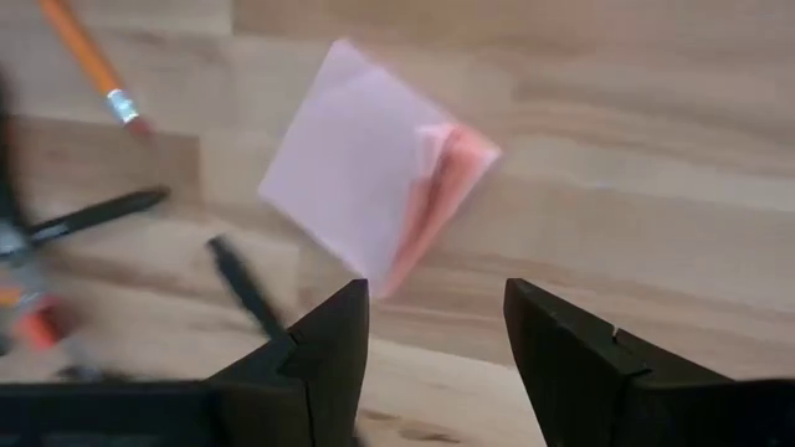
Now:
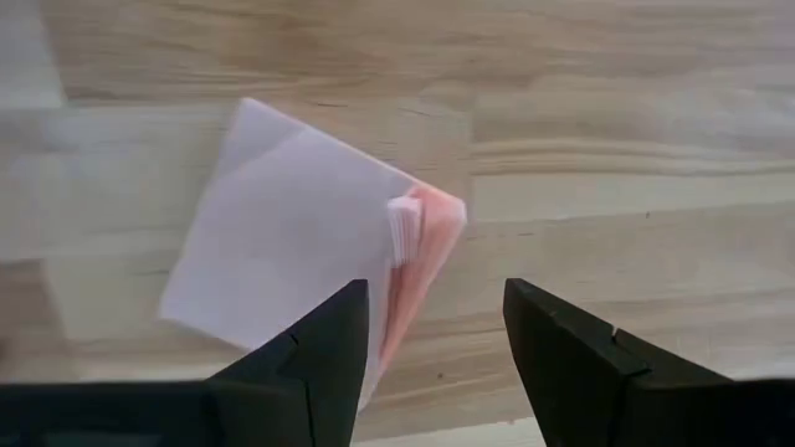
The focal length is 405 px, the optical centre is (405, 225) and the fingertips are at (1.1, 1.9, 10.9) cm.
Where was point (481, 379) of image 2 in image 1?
[494, 318]
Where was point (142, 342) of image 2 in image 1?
[245, 209]
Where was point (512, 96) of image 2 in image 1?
[553, 66]
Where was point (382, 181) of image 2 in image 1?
[422, 116]
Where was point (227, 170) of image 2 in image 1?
[315, 95]
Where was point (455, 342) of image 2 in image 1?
[471, 278]
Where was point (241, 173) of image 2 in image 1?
[325, 98]
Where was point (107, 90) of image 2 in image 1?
[260, 25]
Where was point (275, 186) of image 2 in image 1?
[346, 111]
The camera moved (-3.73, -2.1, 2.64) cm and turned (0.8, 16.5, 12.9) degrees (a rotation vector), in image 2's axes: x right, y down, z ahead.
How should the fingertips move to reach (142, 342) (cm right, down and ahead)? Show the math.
In image 1: (245, 209)
Lens distortion: small
Without the rotation = (245, 209) rotated by (-0.8, -16.5, -12.9) degrees = (90, 270)
Parallax in y = 270 - 342 = -72 px
Pixels from centre = 270 - 225 = 45 px
Depth = (focal length · move down - pixels from centre · move ahead) / parallax = (405 · (-2.1) - 45 · 2.64) / (-72) = (-850.5 - 118.8) / (-72) = -969.3 / (-72) = 13.5 cm
Right of the camera ≈ -8.9 cm
Down from the camera ≈ 4.0 cm
From the fingertips = (right, down, depth) - fingertips = (-8.9, 4.0, 13.5) - (1.1, 1.9, 10.9) = (-10.0, 2.1, 2.6) cm
Between the fingers? no
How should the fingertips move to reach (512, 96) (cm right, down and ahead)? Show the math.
In image 1: (553, 66)
Lens distortion: small
Without the rotation = (553, 66) rotated by (-0.8, -16.5, -12.9) degrees = (395, 65)
Parallax in x = 395 - 512 = -117 px
Pixels from centre = 395 - 405 = -10 px
Depth = (focal length · move right - pixels from centre · move ahead) / parallax = (405 · (-3.73) - (-10) · 2.64) / (-117) = (-1510.65 - (-26.4)) / (-117) = -1484.25 / (-117) = 12.7 cm
Right of the camera = (x - centre x) · depth / focal length = (512 - 405) · 12.7 / 405 = 3.4 cm
Down from the camera = (y - centre y) · depth / focal length = (96 - 225) · 12.7 / 405 = -4.0 cm
From the fingertips = (right, down, depth) - fingertips = (3.4, -4.0, 12.7) - (1.1, 1.9, 10.9) = (2.3, -5.9, 1.8) cm
Between the fingers? no
